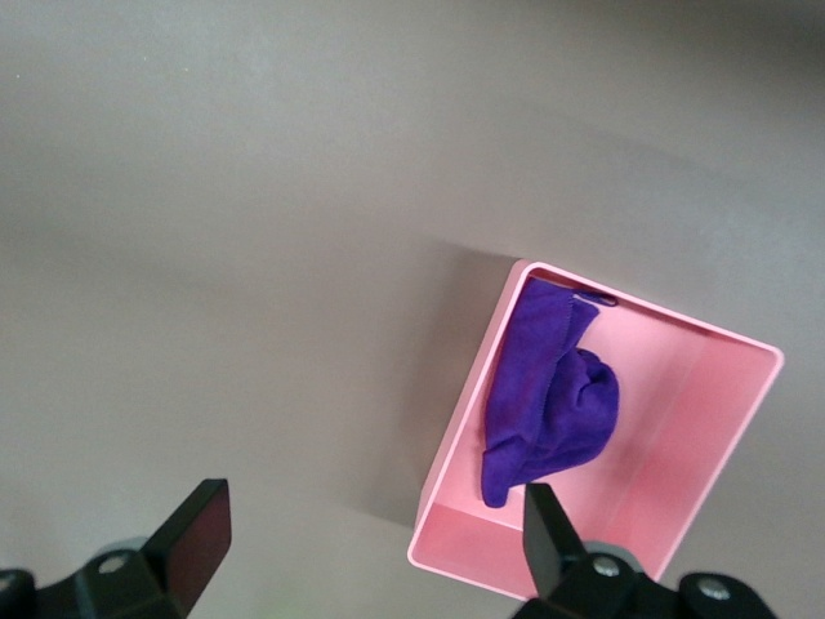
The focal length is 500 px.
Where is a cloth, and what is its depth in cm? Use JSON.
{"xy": [554, 393], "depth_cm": 50.8}
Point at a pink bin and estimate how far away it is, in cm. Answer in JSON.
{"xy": [694, 379], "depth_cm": 52.0}
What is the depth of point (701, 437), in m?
0.482
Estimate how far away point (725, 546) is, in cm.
58.5
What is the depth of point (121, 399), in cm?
57.1
